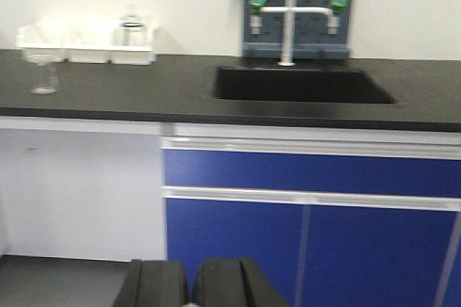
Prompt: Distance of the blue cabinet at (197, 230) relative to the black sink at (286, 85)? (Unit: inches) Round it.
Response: 25

